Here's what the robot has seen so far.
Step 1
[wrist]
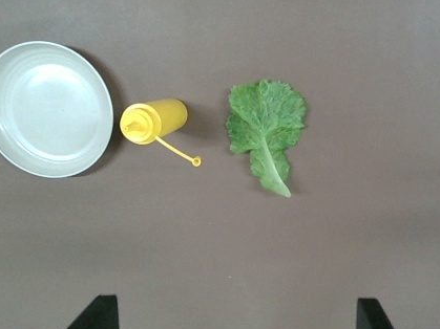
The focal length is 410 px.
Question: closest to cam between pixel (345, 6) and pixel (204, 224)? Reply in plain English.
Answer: Should be pixel (345, 6).

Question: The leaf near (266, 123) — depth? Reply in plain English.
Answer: 0.575 metres, roughly.

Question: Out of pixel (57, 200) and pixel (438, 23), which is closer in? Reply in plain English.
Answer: It's pixel (438, 23).

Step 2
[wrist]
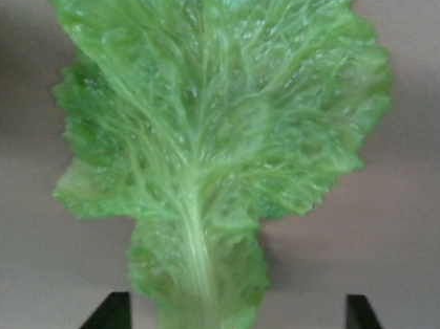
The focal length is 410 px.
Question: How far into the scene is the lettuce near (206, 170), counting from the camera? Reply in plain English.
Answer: I'd estimate 0.140 metres.

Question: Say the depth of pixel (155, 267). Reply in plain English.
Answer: The camera is 0.162 metres from pixel (155, 267).

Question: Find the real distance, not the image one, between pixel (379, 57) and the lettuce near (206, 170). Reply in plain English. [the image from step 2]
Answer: It comes to 0.071 metres.

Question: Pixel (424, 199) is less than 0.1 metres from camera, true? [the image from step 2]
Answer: No

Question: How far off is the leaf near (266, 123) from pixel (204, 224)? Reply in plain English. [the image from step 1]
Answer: Around 0.194 metres, point to point.

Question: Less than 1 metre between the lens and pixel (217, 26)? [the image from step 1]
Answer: Yes

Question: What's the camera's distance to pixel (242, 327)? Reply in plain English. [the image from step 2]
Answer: That's 0.165 metres.

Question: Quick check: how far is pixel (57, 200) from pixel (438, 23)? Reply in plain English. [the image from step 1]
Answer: Close to 0.633 metres.

